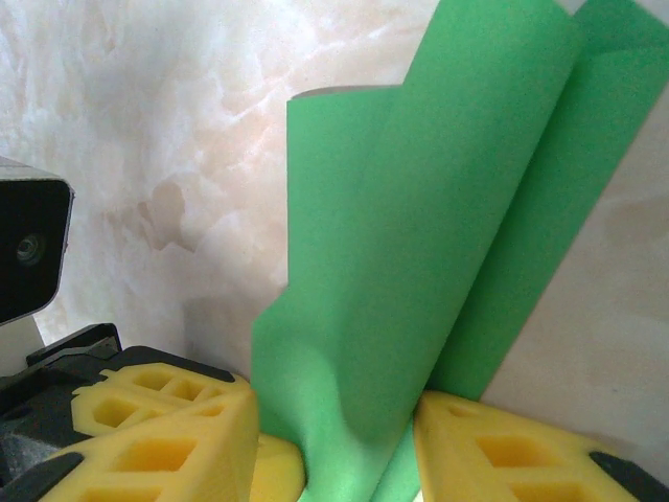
* **vertical fingertip jog to the green sheet at x=405, y=175 in wrist frame:** Up 0.052 m
* **forward reach from the jaw tips to the green sheet at x=405, y=175:** 0.007 m
